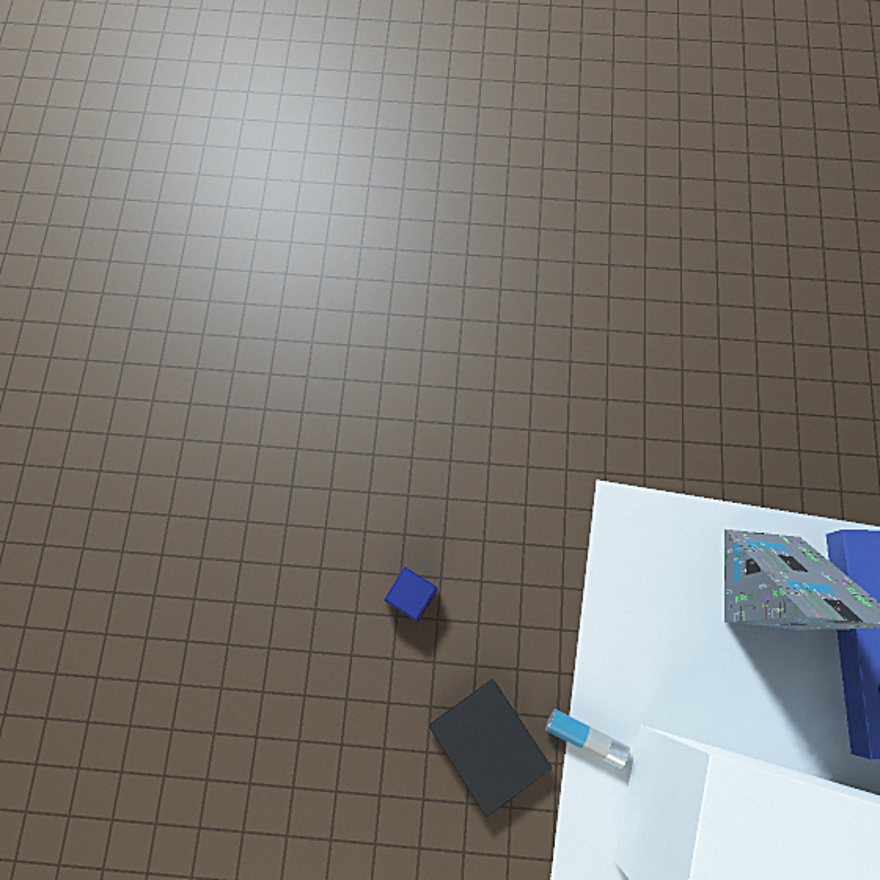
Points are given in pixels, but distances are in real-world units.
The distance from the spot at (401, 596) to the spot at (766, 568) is 219 mm.
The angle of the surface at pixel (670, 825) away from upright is 0°.
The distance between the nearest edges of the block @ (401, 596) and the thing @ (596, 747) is 101 mm.
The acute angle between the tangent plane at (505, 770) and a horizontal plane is 0°.
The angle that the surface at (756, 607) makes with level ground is 90°.
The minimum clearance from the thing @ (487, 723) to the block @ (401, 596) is 56 mm.
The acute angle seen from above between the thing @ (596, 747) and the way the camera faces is 63°.
